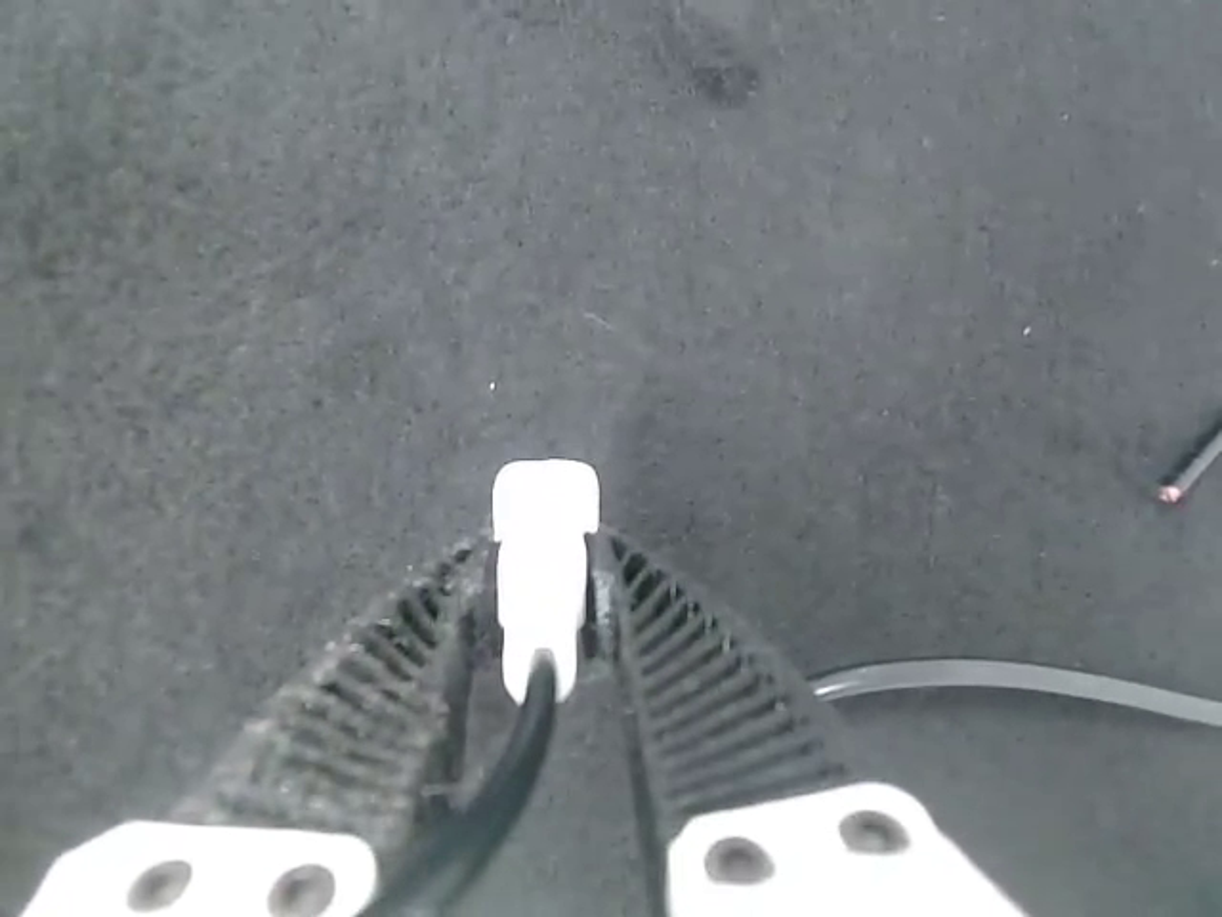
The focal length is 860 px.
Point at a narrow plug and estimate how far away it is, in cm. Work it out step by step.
Position in the image: (543, 505)
Edges: (497, 580), (587, 580)
Span in the image = 587 - 497 = 90 px
Physical span ≈ 1.3 cm
Distance from the camera = focal length · physical span / span in the image = 860 · 1.3 / 90 = 12.4 cm
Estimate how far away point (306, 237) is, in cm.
16.4
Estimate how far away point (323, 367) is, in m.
0.163
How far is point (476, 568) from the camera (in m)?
0.117
